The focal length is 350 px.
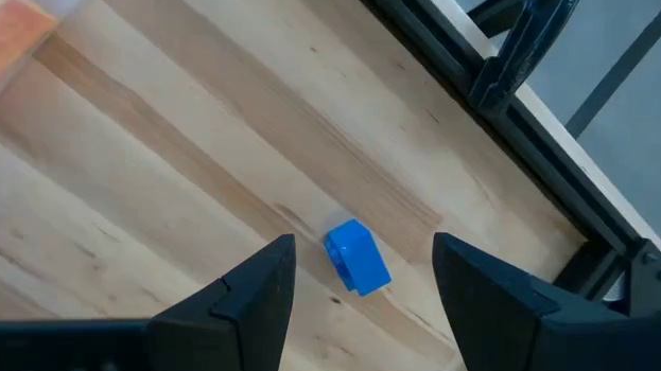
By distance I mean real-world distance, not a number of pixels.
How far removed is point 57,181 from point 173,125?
6.6cm

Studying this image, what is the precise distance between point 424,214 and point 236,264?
123 millimetres

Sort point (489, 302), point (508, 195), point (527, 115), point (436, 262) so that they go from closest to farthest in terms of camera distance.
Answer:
point (489, 302) < point (436, 262) < point (527, 115) < point (508, 195)

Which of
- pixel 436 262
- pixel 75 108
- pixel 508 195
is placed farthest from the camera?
pixel 508 195

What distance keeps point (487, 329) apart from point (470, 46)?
0.176 metres

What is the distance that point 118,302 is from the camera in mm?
192

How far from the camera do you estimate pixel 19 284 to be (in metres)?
0.181

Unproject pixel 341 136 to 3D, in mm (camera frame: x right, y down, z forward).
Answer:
(6, -30, 208)

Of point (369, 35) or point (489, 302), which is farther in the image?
point (369, 35)

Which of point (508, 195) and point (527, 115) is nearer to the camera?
point (527, 115)

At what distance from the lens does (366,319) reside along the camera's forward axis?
224 millimetres

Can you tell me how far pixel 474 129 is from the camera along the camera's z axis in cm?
22.5

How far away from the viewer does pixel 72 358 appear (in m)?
0.036

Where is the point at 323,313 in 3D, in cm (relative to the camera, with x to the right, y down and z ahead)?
(-0.5, 8.1, 21.7)

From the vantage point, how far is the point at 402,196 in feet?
0.722

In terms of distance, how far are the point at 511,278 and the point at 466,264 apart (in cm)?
1.2

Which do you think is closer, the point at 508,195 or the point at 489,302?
the point at 489,302

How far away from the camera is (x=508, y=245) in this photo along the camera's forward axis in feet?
0.785

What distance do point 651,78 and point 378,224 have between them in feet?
0.788

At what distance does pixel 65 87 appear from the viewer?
17.7 centimetres

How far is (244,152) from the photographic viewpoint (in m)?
0.198

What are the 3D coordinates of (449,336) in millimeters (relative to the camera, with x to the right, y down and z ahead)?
(83, 106, 237)

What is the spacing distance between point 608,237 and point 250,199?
0.241m
